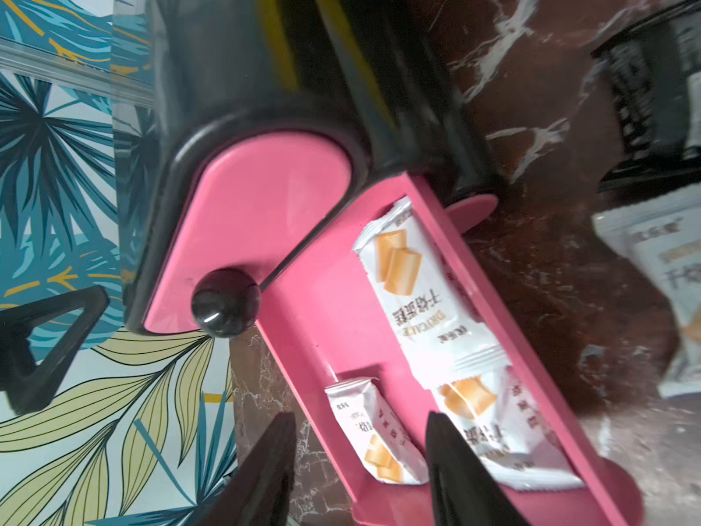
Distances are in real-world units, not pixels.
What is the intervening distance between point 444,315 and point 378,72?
0.107 meters

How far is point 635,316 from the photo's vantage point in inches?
5.69

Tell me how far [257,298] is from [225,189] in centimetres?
6.3

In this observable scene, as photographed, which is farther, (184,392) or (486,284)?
(184,392)

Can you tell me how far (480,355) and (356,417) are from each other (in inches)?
4.56

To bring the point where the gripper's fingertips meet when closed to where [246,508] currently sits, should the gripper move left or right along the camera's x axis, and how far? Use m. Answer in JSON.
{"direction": "left", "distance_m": 0.025}

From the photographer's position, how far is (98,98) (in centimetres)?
57.1

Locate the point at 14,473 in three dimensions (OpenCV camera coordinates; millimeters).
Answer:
(-479, 280, 439)

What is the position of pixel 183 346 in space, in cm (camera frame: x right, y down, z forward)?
(-33.0, 15.3, 59.8)

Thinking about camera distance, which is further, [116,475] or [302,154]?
[116,475]

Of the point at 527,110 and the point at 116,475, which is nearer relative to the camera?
the point at 527,110

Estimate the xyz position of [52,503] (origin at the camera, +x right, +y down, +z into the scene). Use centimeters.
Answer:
(-44.5, 33.5, 45.8)

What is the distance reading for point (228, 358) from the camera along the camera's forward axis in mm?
647

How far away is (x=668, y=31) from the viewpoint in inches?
4.52

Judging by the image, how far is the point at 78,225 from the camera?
1.716 ft

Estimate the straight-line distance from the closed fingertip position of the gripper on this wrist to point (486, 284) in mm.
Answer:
72

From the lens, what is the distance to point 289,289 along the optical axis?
247 mm

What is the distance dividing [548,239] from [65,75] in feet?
2.540

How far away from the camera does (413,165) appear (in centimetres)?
11.9

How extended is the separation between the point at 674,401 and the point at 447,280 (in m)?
0.120

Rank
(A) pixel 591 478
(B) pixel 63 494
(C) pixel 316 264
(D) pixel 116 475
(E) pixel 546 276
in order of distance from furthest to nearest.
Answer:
1. (D) pixel 116 475
2. (B) pixel 63 494
3. (C) pixel 316 264
4. (E) pixel 546 276
5. (A) pixel 591 478

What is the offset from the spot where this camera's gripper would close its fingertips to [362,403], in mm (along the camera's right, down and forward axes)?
(5, 40, 107)

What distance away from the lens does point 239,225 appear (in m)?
0.110

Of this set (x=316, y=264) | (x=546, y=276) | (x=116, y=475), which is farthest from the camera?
(x=116, y=475)

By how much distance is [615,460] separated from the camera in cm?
15.2

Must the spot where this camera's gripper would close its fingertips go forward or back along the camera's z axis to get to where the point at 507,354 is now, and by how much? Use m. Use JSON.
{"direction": "forward", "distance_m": 0.021}

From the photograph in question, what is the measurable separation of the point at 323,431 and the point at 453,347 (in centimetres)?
14.0
